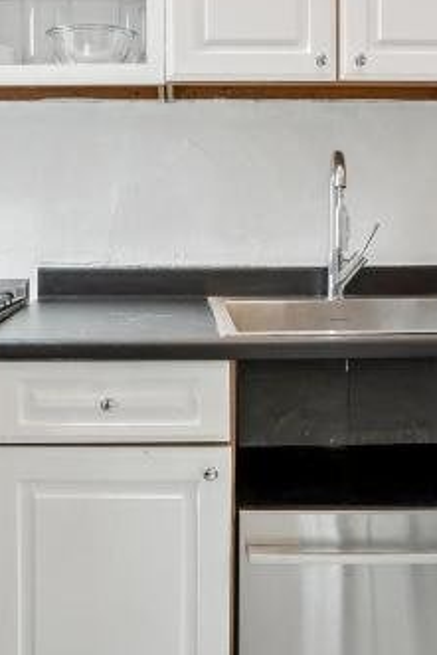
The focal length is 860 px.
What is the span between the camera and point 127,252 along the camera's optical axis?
2306 millimetres

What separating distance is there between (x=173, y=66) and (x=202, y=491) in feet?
3.03

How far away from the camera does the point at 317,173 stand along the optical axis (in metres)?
2.31

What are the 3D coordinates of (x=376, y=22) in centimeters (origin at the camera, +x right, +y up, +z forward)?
(36, 70, 192)

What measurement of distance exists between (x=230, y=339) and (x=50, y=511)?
484 millimetres

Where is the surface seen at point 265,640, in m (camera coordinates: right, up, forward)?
(0.09, -0.60, 1.76)

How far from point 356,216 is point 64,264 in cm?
80

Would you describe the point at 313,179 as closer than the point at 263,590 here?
No

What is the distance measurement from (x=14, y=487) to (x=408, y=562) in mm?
774

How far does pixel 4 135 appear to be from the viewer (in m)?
2.26

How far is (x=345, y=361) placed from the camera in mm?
1770

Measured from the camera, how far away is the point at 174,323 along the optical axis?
1861mm

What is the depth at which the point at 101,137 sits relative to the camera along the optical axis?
7.44 ft

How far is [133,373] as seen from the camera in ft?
5.54

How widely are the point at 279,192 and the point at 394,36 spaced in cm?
54

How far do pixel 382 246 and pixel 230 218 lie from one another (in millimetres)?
420

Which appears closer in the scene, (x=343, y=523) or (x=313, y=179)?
(x=343, y=523)

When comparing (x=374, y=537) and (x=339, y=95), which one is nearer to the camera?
(x=374, y=537)

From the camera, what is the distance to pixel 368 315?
2288mm

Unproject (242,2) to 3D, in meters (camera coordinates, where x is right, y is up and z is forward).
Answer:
(0.05, 0.73, 1.88)

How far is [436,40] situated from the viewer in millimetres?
1929
